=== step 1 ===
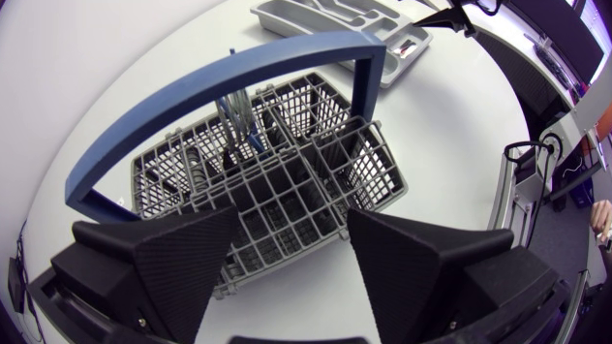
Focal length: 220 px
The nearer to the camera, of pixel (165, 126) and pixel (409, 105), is pixel (165, 126).
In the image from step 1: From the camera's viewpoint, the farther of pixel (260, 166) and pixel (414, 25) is pixel (414, 25).
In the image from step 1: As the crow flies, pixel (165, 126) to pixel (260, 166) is 0.092 m.
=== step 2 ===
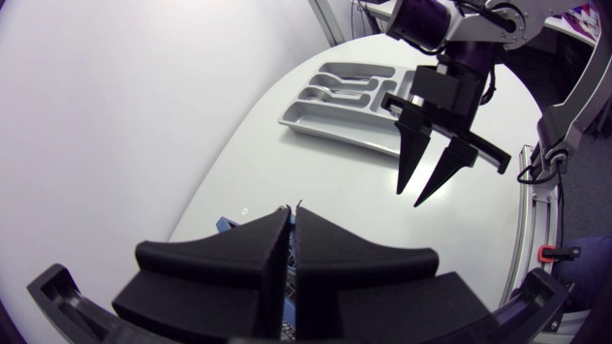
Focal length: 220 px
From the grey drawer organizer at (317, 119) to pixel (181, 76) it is 0.464 m.
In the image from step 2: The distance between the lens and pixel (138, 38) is 0.418 m.
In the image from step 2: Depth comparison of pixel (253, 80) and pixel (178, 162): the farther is pixel (253, 80).
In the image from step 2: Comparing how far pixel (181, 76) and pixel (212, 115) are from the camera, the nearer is pixel (181, 76).
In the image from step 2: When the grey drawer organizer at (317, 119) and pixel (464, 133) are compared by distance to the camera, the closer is pixel (464, 133).
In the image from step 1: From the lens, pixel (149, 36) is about 0.422 m away.
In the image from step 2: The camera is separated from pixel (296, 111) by 0.637 m.
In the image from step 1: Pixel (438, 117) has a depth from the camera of 0.335 m.
